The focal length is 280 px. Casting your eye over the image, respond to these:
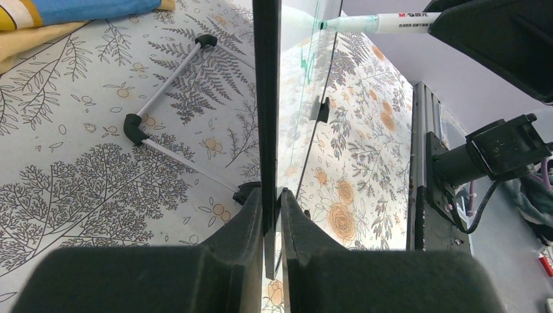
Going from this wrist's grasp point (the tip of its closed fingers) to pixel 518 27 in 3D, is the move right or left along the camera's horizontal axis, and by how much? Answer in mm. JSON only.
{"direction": "right", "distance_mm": 123}

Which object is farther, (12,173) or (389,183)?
(389,183)

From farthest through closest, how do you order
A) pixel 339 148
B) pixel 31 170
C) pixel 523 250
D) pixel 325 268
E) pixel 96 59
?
pixel 523 250 > pixel 339 148 > pixel 96 59 > pixel 31 170 > pixel 325 268

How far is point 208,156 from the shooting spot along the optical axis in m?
0.24

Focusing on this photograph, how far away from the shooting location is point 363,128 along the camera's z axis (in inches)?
16.86

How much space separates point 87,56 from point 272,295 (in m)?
0.24

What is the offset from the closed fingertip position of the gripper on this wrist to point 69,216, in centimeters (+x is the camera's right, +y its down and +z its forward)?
(-12.2, 1.5, 1.6)

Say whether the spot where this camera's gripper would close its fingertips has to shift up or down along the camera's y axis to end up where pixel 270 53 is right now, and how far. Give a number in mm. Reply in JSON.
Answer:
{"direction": "up", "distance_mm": 43}

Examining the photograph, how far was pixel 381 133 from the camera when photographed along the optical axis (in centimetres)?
45.9

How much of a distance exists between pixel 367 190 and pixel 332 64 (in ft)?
0.72

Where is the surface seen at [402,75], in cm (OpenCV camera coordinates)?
(29.3, -19.6, 65.5)

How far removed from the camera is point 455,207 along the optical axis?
469 millimetres

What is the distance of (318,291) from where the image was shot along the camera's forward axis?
3.3cm

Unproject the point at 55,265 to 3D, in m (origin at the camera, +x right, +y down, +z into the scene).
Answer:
(-0.026, 0.012, 0.033)

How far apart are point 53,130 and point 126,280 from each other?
20.1 cm

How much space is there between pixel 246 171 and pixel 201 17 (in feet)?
0.63

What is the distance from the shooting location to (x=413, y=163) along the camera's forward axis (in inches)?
18.87

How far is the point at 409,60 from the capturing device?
0.69 m

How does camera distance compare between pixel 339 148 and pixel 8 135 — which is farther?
pixel 339 148

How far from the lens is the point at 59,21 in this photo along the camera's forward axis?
0.661 ft

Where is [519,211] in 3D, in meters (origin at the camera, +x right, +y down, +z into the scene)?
(0.615, 0.133, 0.705)

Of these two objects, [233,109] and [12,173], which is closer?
[12,173]

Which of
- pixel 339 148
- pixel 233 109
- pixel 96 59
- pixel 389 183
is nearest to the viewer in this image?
pixel 96 59

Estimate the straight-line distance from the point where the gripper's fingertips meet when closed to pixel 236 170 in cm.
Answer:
11.0

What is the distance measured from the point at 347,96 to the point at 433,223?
0.23m

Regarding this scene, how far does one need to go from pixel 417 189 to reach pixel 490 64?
32.5cm

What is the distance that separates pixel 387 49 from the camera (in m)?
0.68
